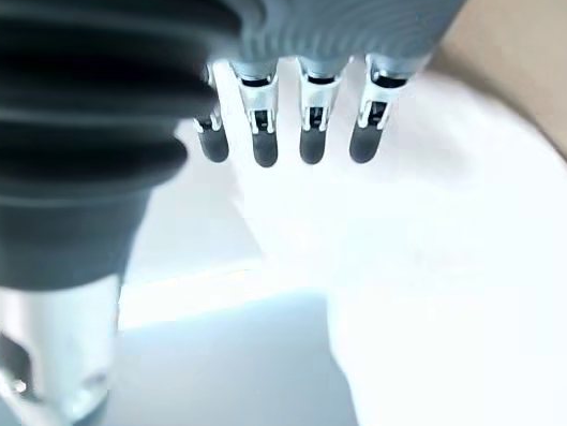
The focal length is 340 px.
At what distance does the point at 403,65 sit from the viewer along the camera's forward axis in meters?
0.10

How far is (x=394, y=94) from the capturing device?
0.13 meters

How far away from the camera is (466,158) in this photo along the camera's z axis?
0.849ft

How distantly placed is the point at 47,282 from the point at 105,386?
0.136ft

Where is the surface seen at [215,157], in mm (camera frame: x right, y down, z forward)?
(-36, -29, 177)

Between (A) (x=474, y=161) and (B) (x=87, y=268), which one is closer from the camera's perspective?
(B) (x=87, y=268)

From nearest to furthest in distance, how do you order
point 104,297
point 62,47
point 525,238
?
point 62,47 → point 104,297 → point 525,238

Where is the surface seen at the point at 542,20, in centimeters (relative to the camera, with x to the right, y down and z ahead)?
(13.4, -10.0, 18.4)

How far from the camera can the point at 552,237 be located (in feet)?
0.76

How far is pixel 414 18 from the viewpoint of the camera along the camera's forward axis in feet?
0.25

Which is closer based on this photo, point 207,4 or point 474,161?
point 207,4

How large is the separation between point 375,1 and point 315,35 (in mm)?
13

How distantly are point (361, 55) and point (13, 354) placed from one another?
10.7 centimetres

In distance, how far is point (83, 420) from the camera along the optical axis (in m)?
0.09

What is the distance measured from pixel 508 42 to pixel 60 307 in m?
0.25

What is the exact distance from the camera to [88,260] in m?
0.06

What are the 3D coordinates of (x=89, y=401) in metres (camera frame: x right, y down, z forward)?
(-0.049, 0.048, 0.083)

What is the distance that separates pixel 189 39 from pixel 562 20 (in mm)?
208

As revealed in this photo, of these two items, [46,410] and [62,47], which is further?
[46,410]

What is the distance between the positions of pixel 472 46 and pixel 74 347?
0.872 feet

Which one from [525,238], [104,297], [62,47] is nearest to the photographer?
[62,47]

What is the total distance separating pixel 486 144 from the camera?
0.25 metres

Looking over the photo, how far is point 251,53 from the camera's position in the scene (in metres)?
0.07
